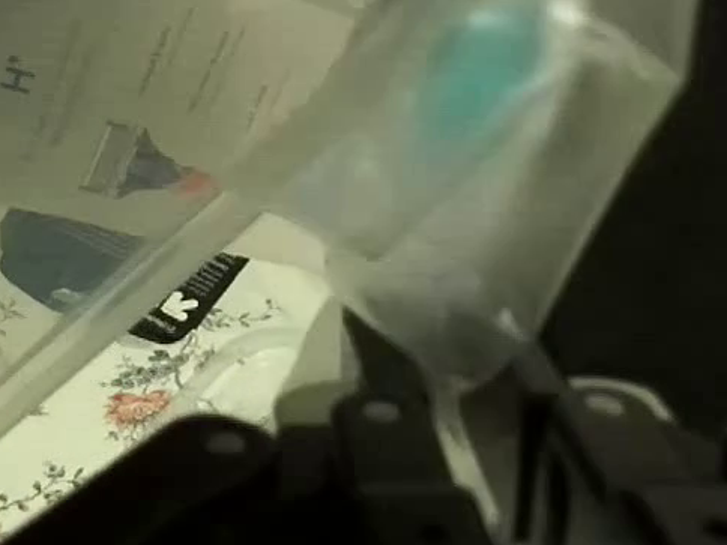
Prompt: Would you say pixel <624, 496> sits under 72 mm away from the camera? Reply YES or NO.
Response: NO

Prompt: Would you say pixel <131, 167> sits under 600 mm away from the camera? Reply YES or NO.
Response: YES

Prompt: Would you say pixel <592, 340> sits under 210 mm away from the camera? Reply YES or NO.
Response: NO

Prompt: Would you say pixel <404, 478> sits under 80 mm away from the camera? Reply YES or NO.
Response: NO

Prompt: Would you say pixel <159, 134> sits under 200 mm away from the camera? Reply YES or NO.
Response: NO

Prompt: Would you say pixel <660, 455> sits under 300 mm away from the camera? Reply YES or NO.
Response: YES

